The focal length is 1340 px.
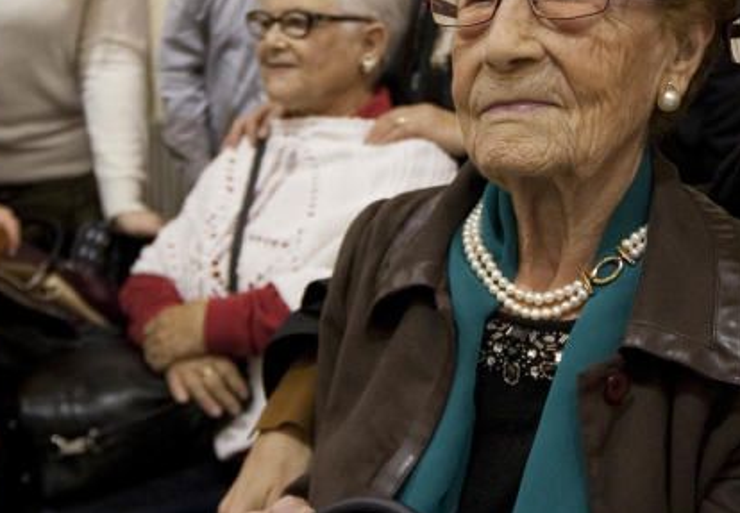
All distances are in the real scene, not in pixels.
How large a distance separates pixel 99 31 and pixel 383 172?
107cm

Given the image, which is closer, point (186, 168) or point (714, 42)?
point (714, 42)

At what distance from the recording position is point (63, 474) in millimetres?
2289

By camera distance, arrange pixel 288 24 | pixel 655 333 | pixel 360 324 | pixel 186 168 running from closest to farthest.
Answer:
pixel 655 333 < pixel 360 324 < pixel 288 24 < pixel 186 168

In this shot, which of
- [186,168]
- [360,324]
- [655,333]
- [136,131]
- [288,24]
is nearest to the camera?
[655,333]

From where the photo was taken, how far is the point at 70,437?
2.27 metres

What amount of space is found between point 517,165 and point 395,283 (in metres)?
0.18

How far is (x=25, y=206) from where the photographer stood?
3100 mm

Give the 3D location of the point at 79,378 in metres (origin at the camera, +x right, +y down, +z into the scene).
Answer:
(-0.50, 0.21, 2.30)

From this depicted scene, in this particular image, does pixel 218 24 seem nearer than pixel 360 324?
No

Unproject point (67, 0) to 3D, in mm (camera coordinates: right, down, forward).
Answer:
(-673, -568, 2983)

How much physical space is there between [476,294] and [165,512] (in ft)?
3.71

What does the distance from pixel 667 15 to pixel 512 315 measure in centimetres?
35

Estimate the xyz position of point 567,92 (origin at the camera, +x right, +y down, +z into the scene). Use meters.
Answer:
(0.20, -0.17, 1.34)

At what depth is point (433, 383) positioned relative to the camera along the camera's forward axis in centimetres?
137

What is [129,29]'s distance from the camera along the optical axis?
10.1ft

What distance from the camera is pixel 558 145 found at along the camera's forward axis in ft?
4.38

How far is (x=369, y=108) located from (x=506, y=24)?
1.09 meters

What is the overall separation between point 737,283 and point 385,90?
4.36 ft

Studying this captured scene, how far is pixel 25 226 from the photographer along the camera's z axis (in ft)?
9.54

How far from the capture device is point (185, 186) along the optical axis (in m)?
4.48

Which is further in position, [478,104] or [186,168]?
[186,168]

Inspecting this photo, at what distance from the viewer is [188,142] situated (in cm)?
354
